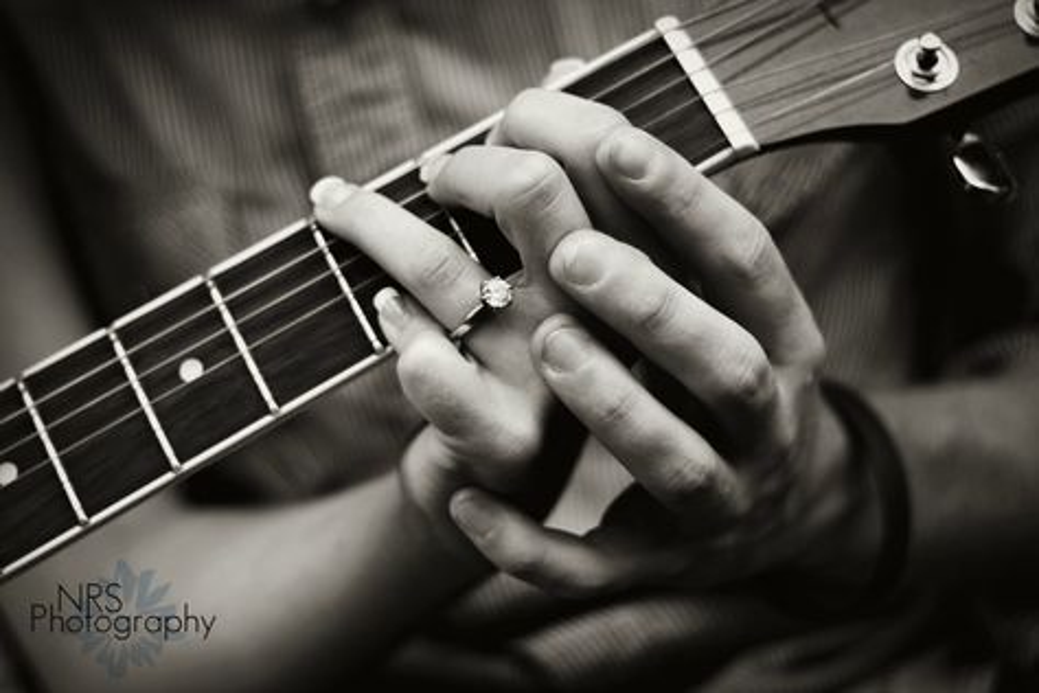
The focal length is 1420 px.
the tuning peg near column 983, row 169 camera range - 442 millimetres
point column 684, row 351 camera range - 411 millimetres
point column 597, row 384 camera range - 409 millimetres
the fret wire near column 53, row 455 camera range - 465 millimetres
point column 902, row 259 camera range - 582 millimetres
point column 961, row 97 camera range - 433 millimetres
